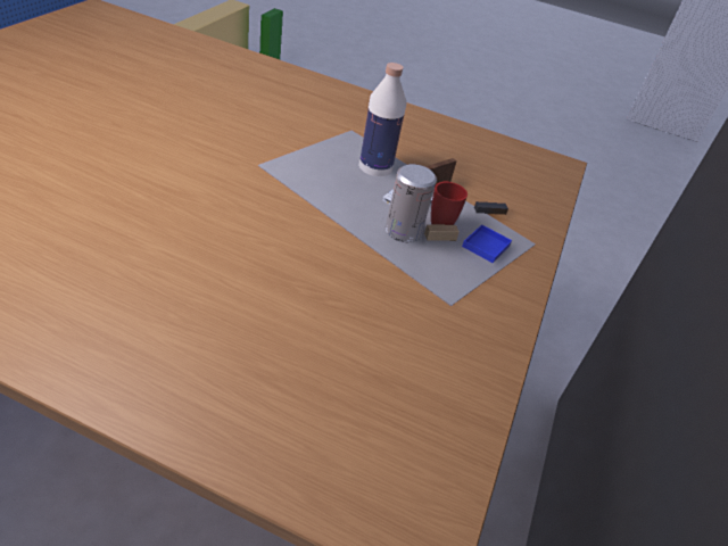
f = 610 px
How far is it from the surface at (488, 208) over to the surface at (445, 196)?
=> 103mm
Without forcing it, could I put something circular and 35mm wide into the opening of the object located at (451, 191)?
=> Yes
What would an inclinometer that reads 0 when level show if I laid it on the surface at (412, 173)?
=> 0°
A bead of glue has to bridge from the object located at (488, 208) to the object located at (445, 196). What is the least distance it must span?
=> 62mm
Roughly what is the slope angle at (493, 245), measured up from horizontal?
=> 1°
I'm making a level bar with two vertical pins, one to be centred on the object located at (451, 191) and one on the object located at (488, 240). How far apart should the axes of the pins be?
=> 92mm
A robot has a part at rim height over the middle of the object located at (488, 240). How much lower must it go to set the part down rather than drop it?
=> 11mm
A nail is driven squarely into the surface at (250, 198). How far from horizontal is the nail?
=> 90°
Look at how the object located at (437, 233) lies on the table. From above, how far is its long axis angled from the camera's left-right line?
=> 10°
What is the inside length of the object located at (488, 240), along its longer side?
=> 65mm
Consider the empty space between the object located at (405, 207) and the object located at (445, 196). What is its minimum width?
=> 21mm
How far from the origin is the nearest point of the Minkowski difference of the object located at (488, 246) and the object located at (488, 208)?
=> 53mm
